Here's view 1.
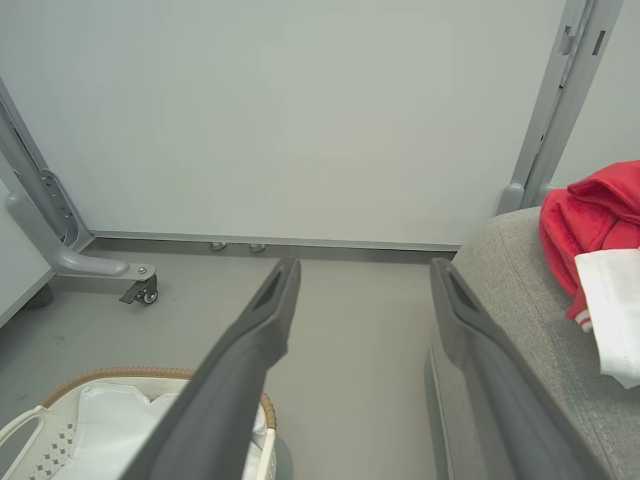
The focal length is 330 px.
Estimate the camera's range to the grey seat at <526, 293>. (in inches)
It's roughly 10.6 inches from the lens.

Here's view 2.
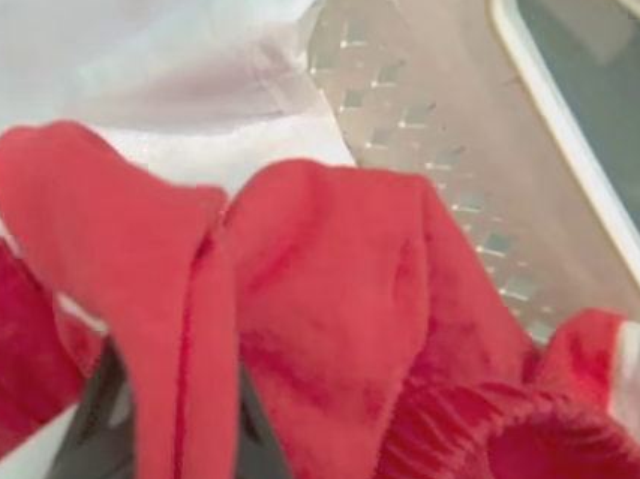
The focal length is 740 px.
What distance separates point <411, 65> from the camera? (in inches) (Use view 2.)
Approximately 7.3 inches.

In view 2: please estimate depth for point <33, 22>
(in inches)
The depth is 6.5 inches.

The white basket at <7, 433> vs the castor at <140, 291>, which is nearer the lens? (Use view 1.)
the white basket

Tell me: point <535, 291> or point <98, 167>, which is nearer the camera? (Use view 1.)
The nearer one is point <535, 291>.

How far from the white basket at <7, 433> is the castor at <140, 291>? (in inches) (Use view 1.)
Looks like 13.7 inches.

